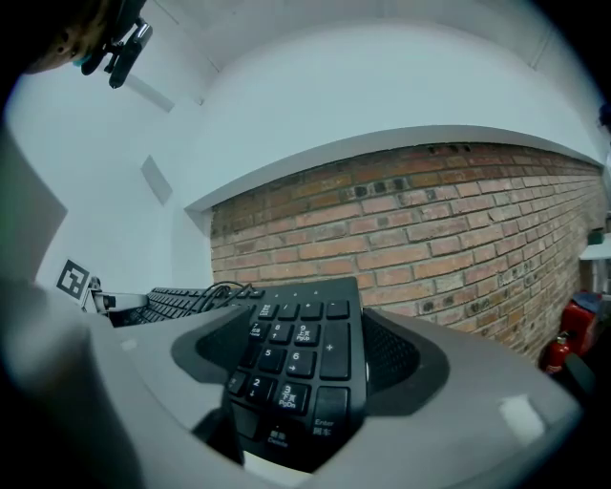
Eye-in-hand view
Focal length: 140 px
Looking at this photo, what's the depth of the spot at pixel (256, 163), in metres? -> 0.423 metres
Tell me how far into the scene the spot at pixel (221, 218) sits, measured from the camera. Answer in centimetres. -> 64.9 centimetres
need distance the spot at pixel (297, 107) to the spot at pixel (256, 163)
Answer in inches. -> 9.8 inches
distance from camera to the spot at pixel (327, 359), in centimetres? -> 6.3 centimetres
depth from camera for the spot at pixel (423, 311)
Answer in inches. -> 13.8 inches
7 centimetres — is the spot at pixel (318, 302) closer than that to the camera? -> No
